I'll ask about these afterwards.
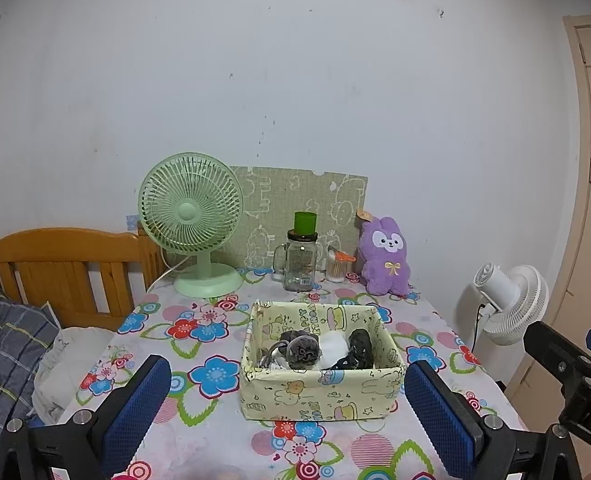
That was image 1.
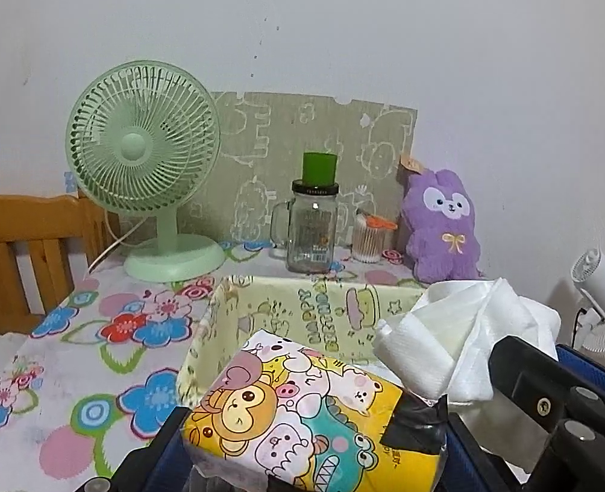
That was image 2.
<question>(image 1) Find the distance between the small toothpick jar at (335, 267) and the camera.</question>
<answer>Approximately 28.8 in</answer>
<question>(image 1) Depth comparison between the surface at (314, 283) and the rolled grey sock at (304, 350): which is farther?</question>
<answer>The surface at (314, 283)</answer>
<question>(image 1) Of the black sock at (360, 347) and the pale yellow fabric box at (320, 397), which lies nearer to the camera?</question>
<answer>The pale yellow fabric box</answer>
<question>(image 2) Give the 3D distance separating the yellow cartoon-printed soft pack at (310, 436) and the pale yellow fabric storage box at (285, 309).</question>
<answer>Approximately 9.7 in</answer>
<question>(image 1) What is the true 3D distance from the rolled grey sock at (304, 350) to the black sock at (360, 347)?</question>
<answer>Approximately 3.1 in</answer>
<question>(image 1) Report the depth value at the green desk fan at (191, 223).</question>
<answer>Approximately 20.3 in</answer>
